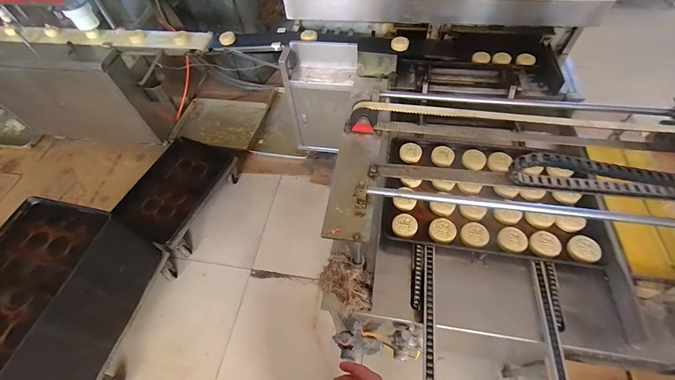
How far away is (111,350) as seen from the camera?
1.25 metres

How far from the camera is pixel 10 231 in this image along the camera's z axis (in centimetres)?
110.0

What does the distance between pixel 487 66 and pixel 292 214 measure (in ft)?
3.86

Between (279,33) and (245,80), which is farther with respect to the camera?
(245,80)

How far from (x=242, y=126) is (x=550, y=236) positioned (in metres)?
1.81

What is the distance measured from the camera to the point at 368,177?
2.535 feet

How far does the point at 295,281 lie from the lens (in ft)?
4.84

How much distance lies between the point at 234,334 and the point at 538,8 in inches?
76.35

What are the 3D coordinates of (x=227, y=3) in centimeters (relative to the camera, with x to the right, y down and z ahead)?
(-66.0, -111.7, 184.3)

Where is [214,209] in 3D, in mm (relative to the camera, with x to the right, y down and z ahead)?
(-661, 104, 1655)

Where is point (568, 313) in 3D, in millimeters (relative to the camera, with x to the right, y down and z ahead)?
(631, 337, 840)

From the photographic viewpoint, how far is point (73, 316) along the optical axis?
3.551ft

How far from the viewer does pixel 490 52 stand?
1.34 metres

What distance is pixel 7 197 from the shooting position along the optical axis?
74.85 inches

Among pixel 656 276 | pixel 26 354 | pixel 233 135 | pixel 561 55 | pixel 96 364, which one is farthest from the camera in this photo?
pixel 233 135

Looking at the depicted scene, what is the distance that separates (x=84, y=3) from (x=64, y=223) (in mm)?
1014

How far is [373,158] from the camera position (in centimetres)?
81.3

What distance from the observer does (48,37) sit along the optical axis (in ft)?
5.01

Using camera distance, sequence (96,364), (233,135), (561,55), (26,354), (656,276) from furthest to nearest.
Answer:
1. (233,135)
2. (561,55)
3. (96,364)
4. (26,354)
5. (656,276)

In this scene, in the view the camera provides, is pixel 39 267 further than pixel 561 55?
No

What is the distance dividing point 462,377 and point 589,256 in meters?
0.76

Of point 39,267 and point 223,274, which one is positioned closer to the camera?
point 39,267

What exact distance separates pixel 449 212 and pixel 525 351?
0.65m
